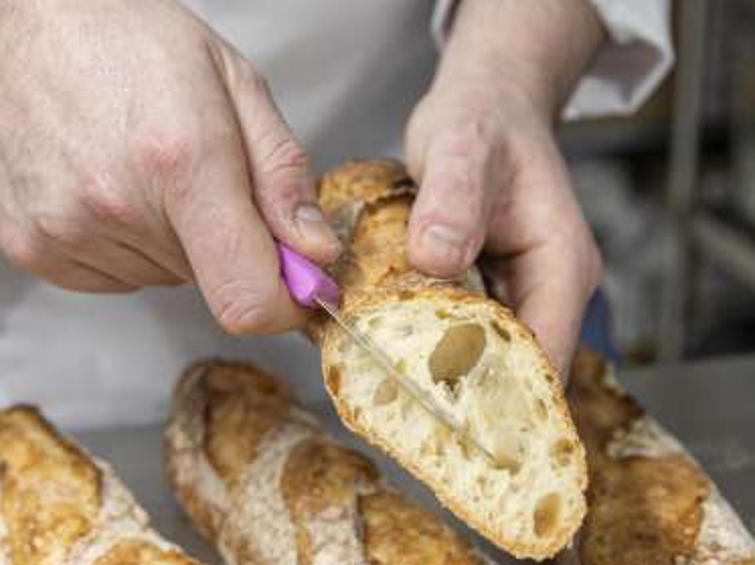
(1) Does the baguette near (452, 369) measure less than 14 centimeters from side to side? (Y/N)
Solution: Y
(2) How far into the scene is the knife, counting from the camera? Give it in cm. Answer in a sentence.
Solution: The camera is 72.7 centimeters from the knife.
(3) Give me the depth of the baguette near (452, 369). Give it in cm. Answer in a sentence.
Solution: The depth is 71.7 centimeters.
